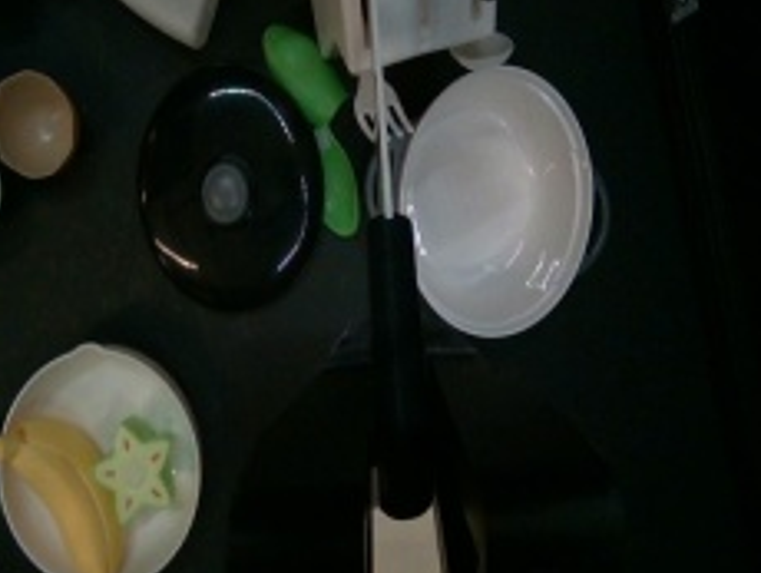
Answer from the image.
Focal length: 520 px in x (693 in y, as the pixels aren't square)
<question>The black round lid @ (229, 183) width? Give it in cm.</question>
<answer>Around 10.6 centimeters</answer>
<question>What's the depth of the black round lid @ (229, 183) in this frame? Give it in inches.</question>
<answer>Around 11.5 inches</answer>
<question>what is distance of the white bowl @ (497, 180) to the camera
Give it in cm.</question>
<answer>Around 34.0 centimeters</answer>
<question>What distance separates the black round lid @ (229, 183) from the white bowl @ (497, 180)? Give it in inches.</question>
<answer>Around 6.7 inches</answer>
